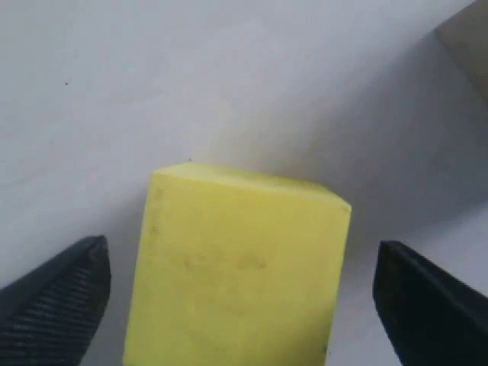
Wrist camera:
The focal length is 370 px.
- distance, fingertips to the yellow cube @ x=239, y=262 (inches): 0.5
